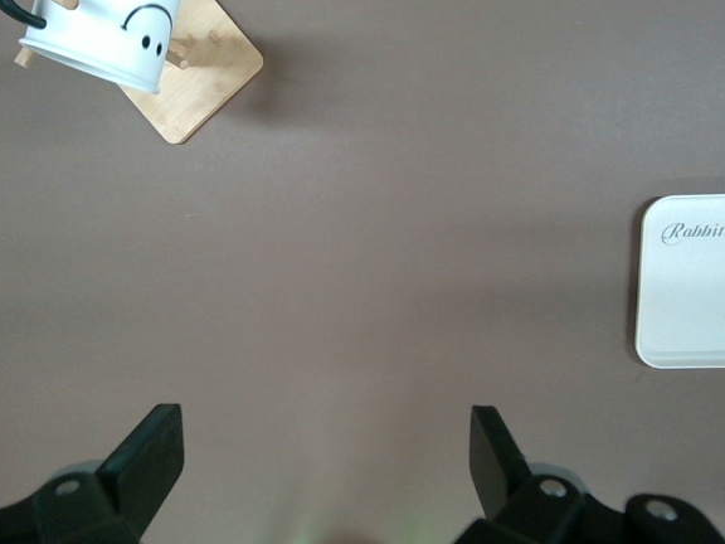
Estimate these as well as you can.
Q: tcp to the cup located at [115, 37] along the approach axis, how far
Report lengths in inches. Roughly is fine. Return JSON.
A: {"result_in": 7}
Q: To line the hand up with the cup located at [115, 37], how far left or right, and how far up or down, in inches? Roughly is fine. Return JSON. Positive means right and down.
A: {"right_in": -6, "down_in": -7}
